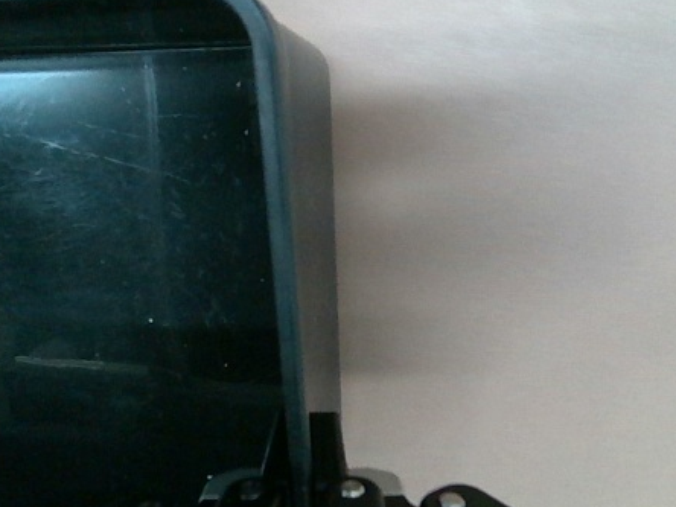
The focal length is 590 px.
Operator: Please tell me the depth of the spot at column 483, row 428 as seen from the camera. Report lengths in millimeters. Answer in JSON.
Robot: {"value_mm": 265}
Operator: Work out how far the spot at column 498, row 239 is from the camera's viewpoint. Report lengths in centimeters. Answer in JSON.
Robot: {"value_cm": 23.8}
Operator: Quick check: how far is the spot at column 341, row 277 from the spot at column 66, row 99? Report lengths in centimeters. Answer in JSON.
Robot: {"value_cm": 12.5}
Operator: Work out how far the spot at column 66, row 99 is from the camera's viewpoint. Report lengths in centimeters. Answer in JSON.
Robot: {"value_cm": 20.7}
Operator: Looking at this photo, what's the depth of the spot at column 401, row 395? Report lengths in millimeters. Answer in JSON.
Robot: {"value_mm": 264}
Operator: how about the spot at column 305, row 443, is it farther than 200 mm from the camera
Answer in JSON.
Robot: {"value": false}
